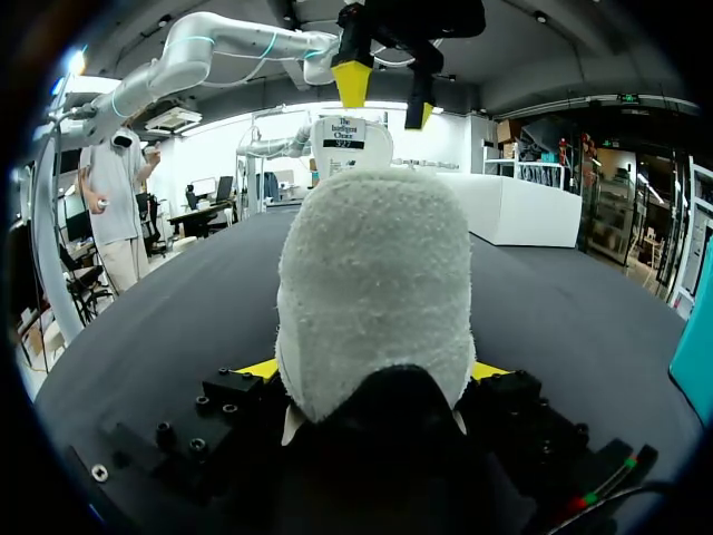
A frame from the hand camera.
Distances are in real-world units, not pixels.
The distance of pixel (474, 185) from pixel (236, 210) is about 221.6 cm.
The distance of pixel (324, 301) from pixel (552, 307) is about 26.1 cm.
The distance of pixel (305, 348) from pixel (202, 188) is about 575.7 cm.
The distance between the lens and pixel (305, 348) is 6.7 cm.
